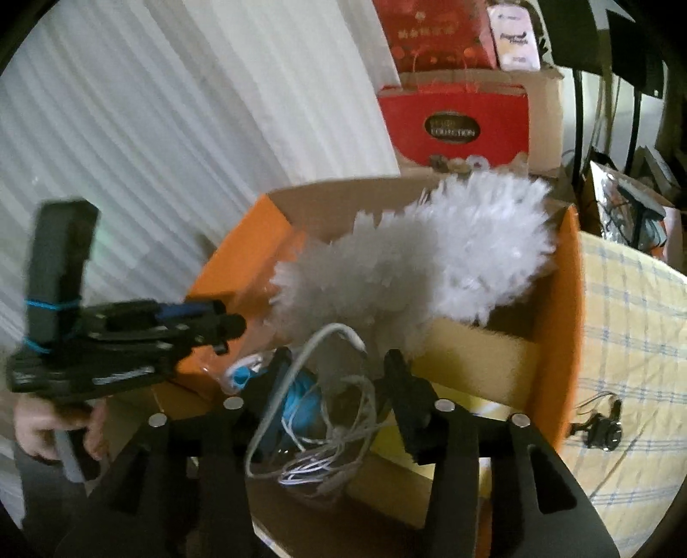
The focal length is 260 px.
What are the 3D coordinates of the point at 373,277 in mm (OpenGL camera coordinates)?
(21, 4, -152)

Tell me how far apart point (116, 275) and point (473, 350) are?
465mm

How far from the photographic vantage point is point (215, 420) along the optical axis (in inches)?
2.62

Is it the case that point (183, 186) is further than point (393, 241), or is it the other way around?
point (183, 186)

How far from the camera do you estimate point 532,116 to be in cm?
35.2

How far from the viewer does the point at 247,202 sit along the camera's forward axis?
0.369 meters

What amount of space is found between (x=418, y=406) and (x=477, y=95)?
511mm

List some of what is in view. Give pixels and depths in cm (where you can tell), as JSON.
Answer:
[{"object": "box", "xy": [558, 301], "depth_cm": 11.8}, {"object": "checked tablecloth", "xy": [623, 344]}, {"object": "white curtain", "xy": [171, 128], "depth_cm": 24.6}, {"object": "small black gadget", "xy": [600, 429]}]

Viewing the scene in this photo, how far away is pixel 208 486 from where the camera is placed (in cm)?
4.3

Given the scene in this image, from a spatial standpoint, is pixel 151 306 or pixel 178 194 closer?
pixel 151 306

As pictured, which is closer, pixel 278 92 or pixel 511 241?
pixel 511 241

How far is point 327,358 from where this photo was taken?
0.170 m

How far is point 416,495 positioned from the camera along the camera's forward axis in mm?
98

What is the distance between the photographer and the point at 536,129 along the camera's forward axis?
0.371 meters

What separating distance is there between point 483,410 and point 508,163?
51.5 cm

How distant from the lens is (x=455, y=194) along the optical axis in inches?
5.68

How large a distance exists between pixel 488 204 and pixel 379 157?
364mm

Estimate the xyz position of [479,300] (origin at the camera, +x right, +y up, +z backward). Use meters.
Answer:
(0.088, -0.010, -0.147)
